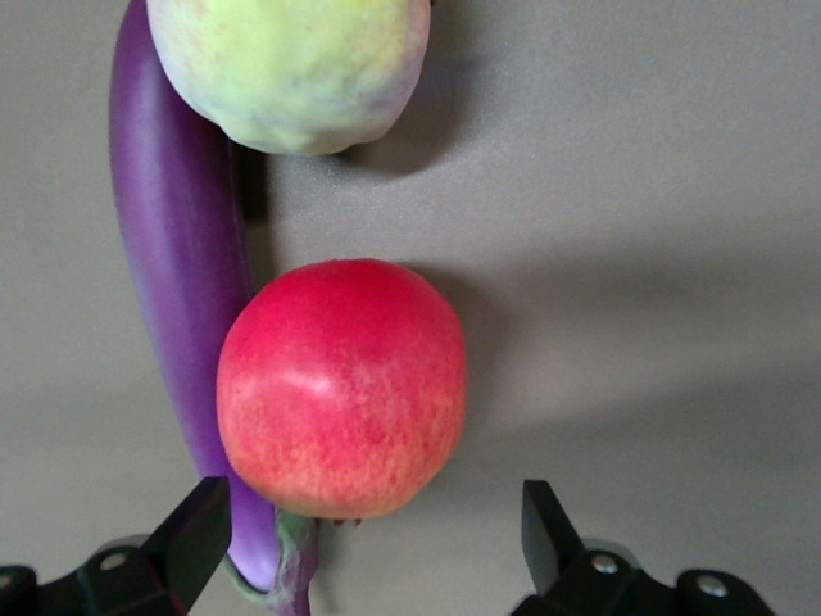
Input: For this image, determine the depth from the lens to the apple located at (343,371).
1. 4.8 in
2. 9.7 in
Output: 1
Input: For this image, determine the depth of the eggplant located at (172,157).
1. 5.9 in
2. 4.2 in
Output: 1
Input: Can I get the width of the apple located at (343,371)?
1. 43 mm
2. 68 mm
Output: 2
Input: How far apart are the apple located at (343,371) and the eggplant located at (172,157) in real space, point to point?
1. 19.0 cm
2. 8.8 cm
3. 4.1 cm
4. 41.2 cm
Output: 2
